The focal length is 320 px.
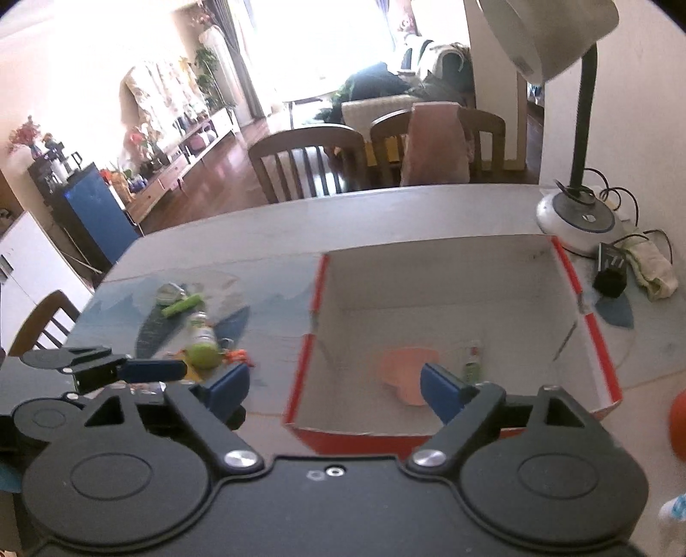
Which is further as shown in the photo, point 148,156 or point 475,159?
point 148,156

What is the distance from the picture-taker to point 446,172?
3.132 ft

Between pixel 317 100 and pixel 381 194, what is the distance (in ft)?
9.589

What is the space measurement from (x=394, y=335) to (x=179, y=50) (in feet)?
15.188

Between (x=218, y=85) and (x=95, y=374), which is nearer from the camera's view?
(x=95, y=374)

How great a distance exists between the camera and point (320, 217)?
0.603m

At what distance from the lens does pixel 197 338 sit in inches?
16.01

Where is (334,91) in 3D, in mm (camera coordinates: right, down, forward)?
(-14, -2034, 2774)

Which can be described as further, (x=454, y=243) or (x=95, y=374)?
(x=454, y=243)

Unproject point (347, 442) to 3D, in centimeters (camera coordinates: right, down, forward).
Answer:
(0.8, 11.5, 22.8)

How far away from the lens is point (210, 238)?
66.3cm

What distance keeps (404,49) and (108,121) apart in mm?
3174

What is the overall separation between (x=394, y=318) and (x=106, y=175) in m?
2.863

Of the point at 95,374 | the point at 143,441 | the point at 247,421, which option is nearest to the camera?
the point at 143,441

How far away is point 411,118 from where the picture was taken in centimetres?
86.9

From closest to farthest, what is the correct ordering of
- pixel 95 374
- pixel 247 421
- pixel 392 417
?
pixel 95 374
pixel 392 417
pixel 247 421

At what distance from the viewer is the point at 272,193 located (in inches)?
45.80

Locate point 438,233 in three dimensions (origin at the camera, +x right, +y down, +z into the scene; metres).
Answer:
(0.166, -0.097, 0.497)

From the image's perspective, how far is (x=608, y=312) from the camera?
12.33 inches

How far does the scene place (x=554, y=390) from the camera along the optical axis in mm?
76

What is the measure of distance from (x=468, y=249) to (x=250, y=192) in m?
2.537

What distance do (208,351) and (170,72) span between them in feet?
13.257

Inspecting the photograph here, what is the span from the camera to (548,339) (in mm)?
320
